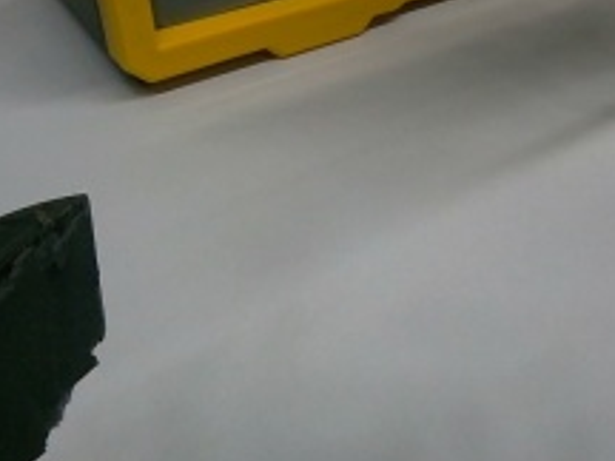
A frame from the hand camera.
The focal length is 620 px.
How far does the camera sit from the spot at pixel (115, 163), in mm? No need to be exact. Return JSON. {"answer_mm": 252}
Which is nearer to us in this shot, the cabinet located at (314, 15) or the spot at pixel (308, 234)? Return JSON. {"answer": "spot at pixel (308, 234)"}
distance from camera to the spot at pixel (482, 359), in mm? No need to be exact. Return JSON. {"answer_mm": 185}
Estimate how far from the lens the spot at pixel (263, 203) is. In mm, please. No need to be exact. Return JSON. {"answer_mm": 235}
Measure how far the spot at pixel (471, 388) and the cabinet located at (314, 15) are from each other. In mm, please. No need to be exact. Return JSON. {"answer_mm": 201}
Guess how far the spot at pixel (553, 325) is from the lens. In mm, please. No need to be exact. Return JSON. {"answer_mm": 193}
I want to know how far the spot at pixel (471, 388) is from the camera. In mm, please. No need to be exact. Return JSON. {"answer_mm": 179}
camera to the spot at pixel (189, 416) distance pls
In mm, please. No need to be exact. Return JSON. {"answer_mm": 175}
